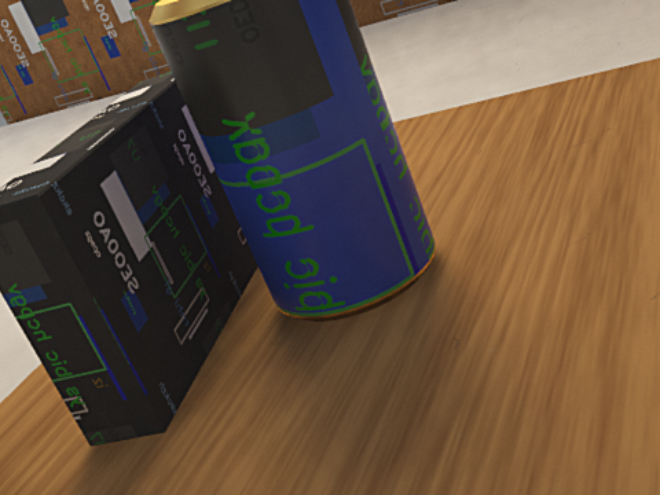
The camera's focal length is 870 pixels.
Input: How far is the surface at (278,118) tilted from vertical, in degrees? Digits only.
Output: 0
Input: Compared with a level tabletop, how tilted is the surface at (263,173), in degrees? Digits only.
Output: 90
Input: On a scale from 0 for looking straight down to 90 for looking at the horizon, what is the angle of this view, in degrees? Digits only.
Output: 68
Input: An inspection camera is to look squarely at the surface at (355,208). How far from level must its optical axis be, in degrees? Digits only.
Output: 0
